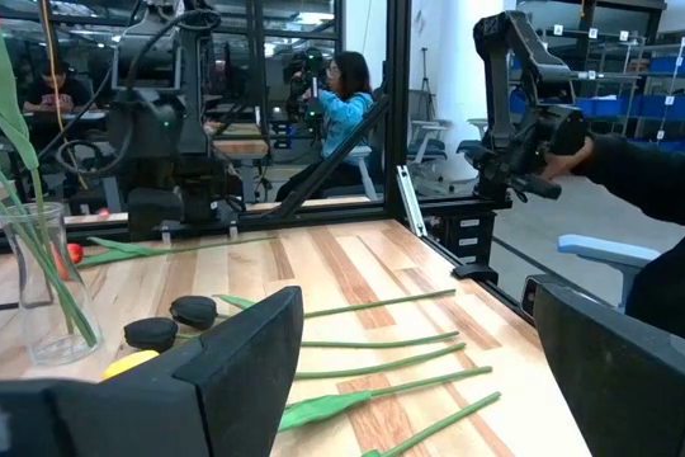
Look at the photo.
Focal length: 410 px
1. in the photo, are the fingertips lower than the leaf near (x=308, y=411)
No
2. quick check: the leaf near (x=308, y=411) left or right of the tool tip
Left
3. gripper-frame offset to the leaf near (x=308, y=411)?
76 millimeters to the left, 200 millimeters down and 173 millimeters forward
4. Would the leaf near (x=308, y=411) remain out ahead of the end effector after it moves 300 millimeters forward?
No
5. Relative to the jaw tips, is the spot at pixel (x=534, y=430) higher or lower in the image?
Lower
